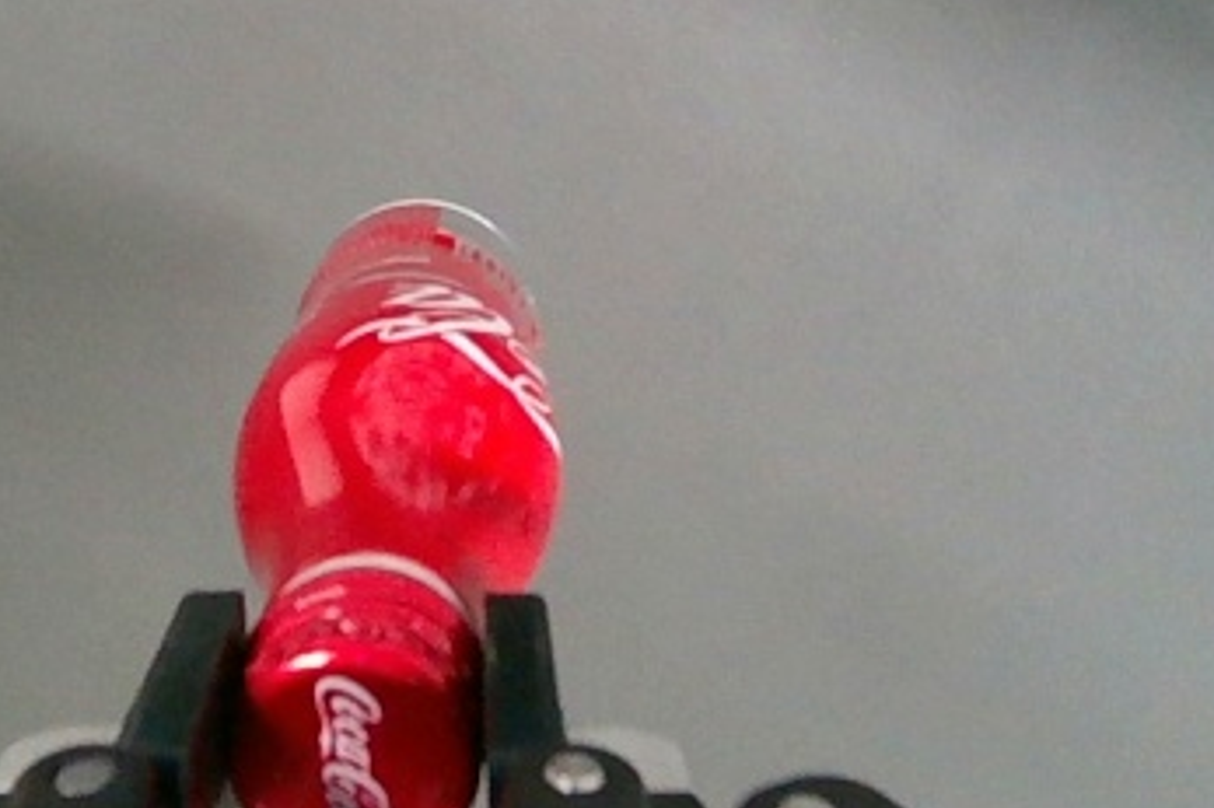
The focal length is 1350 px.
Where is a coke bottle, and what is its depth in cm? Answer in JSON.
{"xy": [400, 449], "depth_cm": 17.4}
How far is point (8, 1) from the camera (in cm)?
62.6
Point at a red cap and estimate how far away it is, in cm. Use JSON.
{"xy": [362, 680], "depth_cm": 12.8}
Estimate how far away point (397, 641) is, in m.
0.131
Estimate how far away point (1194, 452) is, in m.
0.683
